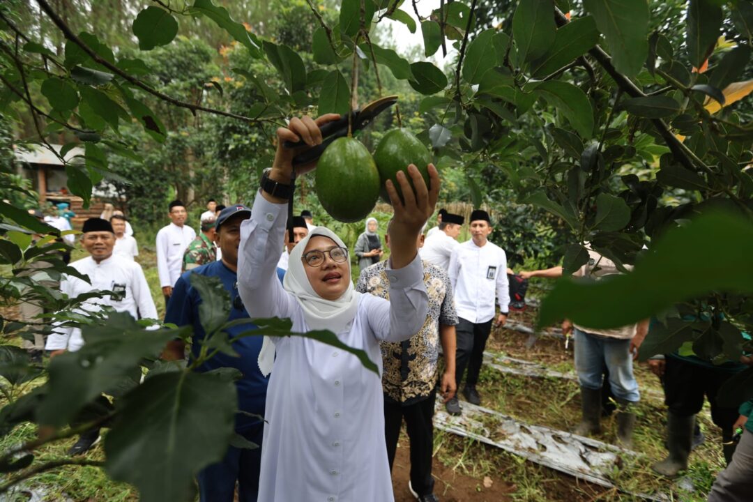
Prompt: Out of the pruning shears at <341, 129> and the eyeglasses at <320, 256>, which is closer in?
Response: The pruning shears

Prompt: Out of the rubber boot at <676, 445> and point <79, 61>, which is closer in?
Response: Point <79, 61>

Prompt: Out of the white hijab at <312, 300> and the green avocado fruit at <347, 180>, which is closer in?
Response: The green avocado fruit

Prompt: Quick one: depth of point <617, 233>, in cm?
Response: 75.8 cm

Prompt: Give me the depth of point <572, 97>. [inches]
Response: 26.5 in

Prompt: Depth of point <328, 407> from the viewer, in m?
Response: 1.158 m

